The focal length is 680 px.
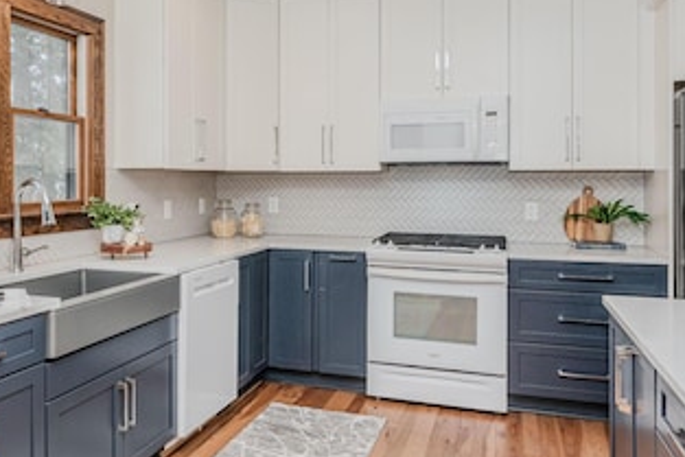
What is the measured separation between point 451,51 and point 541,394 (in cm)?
197

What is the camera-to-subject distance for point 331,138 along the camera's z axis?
4.32 metres

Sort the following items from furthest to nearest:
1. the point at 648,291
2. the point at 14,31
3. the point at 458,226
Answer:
the point at 458,226, the point at 648,291, the point at 14,31

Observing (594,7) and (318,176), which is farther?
(318,176)

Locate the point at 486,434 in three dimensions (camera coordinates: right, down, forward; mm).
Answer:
(689, 1005, 3596)

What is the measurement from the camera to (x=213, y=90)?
4065 millimetres

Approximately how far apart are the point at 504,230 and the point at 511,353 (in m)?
0.89

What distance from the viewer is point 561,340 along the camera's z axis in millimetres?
3766

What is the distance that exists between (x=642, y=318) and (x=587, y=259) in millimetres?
1550

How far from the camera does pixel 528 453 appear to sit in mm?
3362

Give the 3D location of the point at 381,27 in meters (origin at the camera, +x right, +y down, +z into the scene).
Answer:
(0.23, -1.25, 4.19)

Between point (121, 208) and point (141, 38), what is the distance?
0.94 meters

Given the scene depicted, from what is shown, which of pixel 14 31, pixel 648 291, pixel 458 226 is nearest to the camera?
pixel 14 31

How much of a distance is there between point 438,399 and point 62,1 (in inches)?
111

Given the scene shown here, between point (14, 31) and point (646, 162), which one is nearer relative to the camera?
point (14, 31)

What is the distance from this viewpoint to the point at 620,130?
395 centimetres

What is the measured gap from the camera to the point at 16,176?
2.91 m

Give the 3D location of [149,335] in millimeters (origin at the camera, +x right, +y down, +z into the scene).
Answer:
(-804, 441, 2784)

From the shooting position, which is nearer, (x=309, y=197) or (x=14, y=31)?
(x=14, y=31)

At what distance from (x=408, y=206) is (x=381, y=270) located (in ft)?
2.49

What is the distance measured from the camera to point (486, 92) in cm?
408

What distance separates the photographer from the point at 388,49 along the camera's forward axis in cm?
419

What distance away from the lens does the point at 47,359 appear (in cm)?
214
